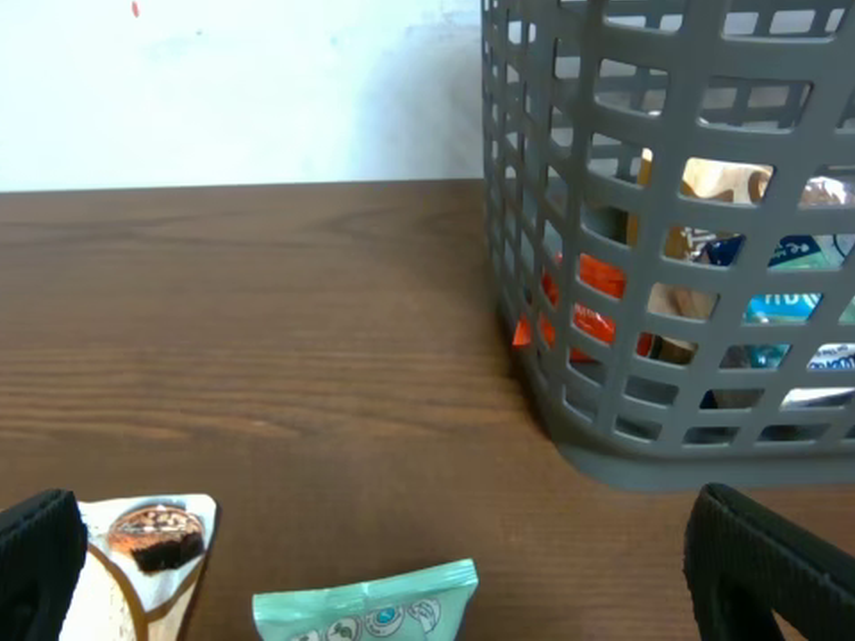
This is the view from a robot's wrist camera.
**Operator question: how far should I jog the arm left/right and up/down to center on the basket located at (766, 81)? Answer in mm. Positive means left and up.**
(-110, 62)

**Please estimate how far the basket lies ahead of the gripper tips along its pointing axis. Answer in mm.**
95

